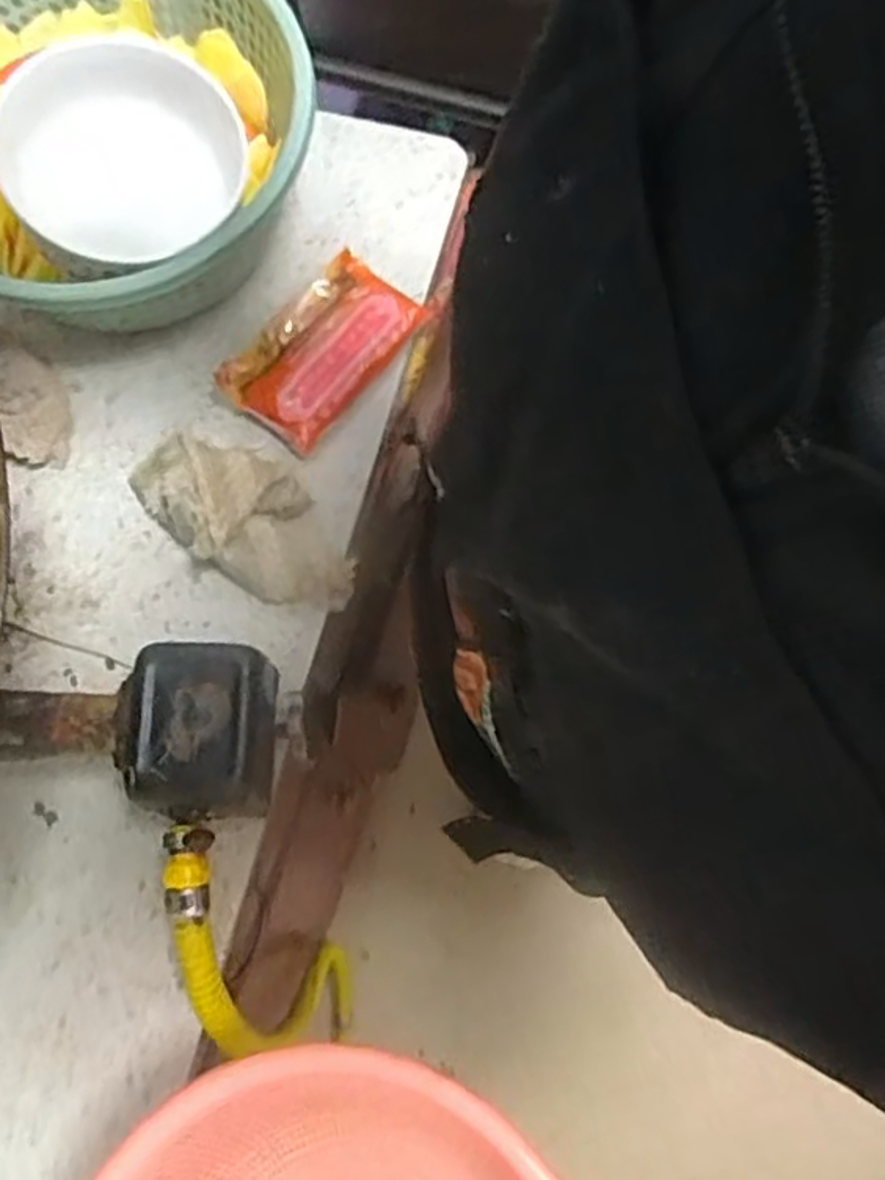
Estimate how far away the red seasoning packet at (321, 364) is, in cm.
65.2
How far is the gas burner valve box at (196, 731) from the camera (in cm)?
55.6
